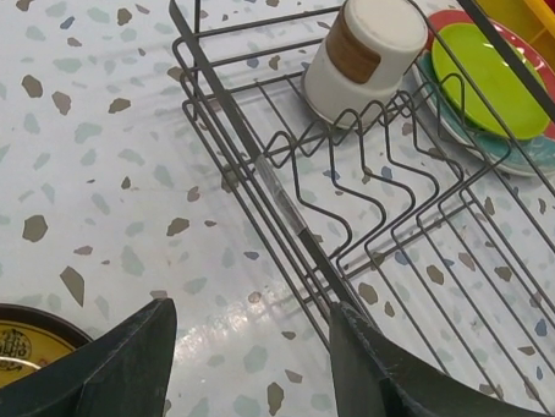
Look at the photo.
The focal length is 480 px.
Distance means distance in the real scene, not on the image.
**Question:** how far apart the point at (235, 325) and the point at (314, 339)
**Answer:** 59 millimetres

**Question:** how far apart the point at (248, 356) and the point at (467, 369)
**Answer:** 181 millimetres

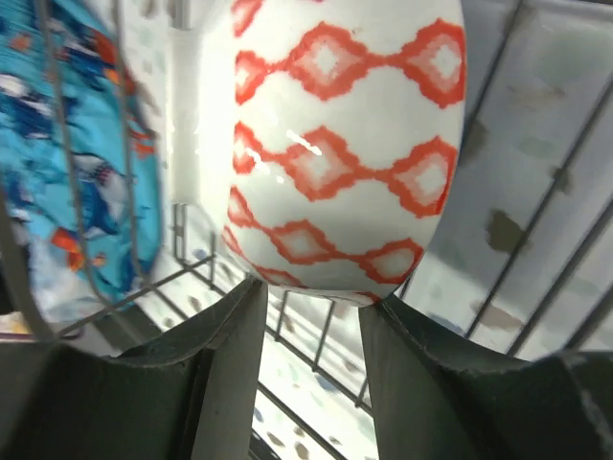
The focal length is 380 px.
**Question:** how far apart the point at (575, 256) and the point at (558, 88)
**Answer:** 60 millimetres

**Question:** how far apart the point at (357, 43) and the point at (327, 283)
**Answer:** 56 millimetres

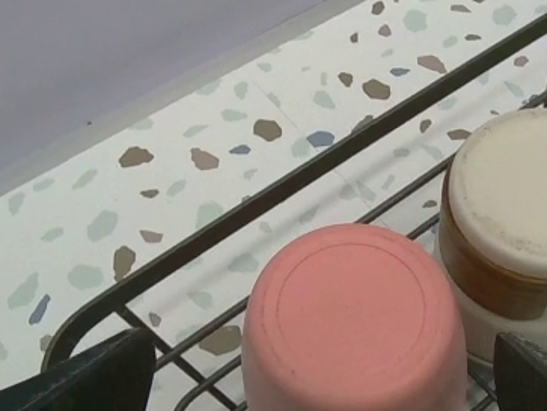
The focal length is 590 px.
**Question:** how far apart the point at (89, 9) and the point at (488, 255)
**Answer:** 270 millimetres

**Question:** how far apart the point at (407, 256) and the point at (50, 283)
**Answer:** 226 millimetres

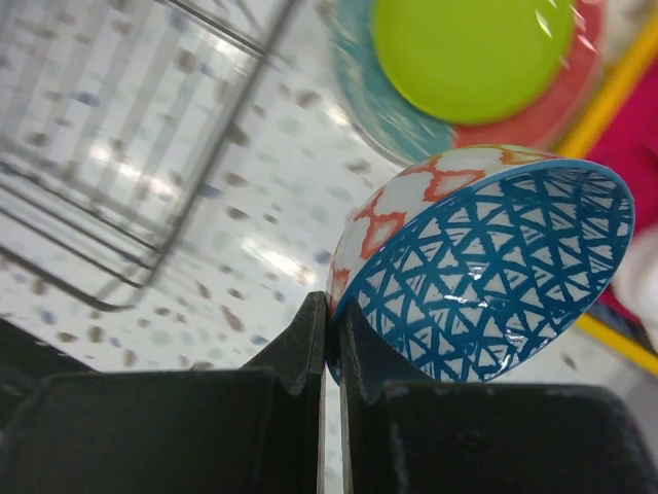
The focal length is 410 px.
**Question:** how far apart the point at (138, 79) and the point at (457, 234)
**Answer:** 325 millimetres

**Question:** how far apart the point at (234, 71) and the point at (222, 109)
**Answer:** 34 millimetres

